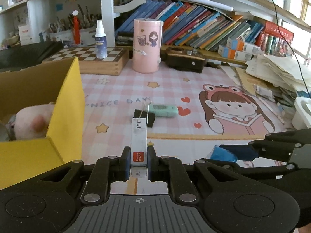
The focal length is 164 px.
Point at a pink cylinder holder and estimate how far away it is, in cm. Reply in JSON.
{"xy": [147, 45], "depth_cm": 43.5}
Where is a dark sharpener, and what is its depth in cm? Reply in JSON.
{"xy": [185, 58], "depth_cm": 49.1}
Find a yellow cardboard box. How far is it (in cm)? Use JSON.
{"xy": [67, 102], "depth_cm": 20.9}
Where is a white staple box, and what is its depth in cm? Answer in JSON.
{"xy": [139, 141], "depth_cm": 14.1}
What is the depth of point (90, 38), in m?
0.685
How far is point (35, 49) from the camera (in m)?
0.552
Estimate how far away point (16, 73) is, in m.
0.266
